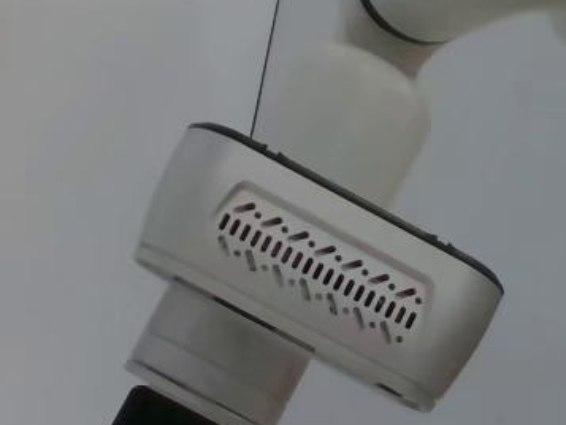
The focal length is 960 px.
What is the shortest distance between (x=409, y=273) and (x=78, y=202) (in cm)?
48.5

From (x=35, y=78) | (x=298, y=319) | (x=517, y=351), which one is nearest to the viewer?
(x=298, y=319)

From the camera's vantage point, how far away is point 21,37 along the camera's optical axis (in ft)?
2.228

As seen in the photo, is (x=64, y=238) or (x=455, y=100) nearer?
(x=64, y=238)

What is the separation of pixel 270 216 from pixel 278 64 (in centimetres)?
71.4

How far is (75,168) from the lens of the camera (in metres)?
0.753

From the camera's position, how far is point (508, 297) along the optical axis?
90.2cm

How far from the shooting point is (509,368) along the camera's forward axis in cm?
88.9

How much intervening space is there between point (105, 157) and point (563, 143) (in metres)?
0.425

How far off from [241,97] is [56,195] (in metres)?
0.298

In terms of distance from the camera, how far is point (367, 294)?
322mm

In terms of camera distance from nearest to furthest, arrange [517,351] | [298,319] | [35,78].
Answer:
[298,319] → [35,78] → [517,351]

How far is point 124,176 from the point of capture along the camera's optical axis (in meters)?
0.816

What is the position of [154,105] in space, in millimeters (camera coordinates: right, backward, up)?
(-110, -845, 92)

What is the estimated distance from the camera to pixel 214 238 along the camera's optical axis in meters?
0.324

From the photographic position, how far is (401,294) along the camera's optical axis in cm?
32.3

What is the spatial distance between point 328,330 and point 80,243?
0.482 m

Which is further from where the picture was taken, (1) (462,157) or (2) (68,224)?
(1) (462,157)

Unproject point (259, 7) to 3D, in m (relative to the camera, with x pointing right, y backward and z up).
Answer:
(-0.024, -0.994, 0.208)

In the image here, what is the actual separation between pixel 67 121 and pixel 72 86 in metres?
0.026

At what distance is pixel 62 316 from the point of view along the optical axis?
76.6 centimetres

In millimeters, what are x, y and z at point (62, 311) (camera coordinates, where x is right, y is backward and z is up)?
(-173, -765, -78)

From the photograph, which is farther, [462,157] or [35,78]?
[462,157]
